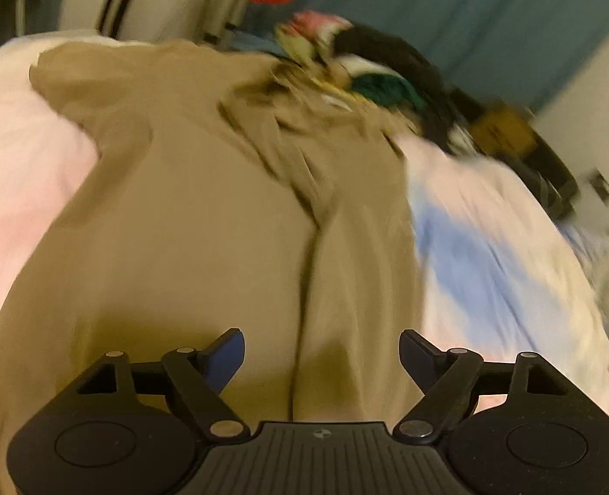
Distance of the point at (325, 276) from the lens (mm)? about 265 mm
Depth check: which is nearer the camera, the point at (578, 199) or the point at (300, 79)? the point at (300, 79)
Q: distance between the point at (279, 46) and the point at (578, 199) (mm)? about 1636 mm
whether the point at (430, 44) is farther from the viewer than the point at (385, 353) yes
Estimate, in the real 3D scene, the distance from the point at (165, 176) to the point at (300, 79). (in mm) about 311 mm
